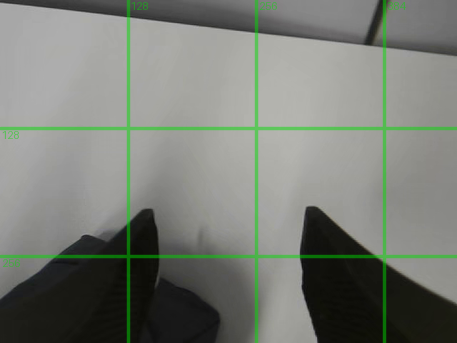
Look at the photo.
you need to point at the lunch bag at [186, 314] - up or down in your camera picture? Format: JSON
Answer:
{"result": "down"}
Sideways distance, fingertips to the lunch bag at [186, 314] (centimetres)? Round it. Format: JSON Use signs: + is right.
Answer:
{"right_cm": -3}
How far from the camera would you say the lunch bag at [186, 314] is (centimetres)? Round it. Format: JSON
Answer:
{"result_cm": 24}
